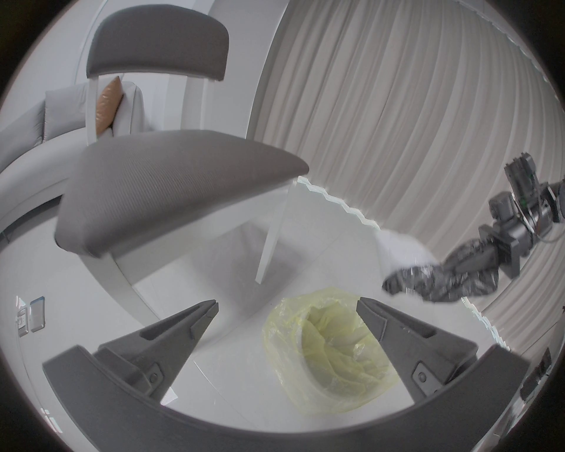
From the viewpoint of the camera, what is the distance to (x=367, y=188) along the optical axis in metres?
1.250

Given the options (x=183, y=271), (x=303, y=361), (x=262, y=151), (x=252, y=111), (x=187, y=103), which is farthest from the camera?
(x=252, y=111)

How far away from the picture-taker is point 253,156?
0.717ft

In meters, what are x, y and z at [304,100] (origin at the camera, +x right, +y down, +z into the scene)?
(0.218, -1.291, 1.270)

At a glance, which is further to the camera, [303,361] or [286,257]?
[286,257]

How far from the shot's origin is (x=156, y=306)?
35.5 cm

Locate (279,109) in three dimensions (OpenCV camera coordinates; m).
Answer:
(-0.041, -1.349, 1.484)

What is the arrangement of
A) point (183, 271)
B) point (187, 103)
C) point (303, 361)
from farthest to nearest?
point (187, 103) > point (183, 271) > point (303, 361)

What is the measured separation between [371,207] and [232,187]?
1369 mm

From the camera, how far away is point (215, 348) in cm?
33.2

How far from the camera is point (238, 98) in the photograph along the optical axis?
146.3 cm

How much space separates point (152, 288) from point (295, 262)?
577 millimetres

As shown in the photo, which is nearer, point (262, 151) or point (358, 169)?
point (262, 151)

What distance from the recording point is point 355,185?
4.258 feet

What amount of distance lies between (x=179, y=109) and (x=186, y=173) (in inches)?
40.64

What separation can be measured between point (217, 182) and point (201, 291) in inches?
18.19

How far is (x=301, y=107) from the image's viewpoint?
4.324ft

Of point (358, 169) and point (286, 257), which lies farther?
point (358, 169)

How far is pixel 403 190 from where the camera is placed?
1036 millimetres

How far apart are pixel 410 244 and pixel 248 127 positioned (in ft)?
7.386

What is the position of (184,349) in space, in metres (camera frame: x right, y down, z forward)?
(-0.050, 0.063, 0.056)

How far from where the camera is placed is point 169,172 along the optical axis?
11.6 cm

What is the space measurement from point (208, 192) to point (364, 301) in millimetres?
145
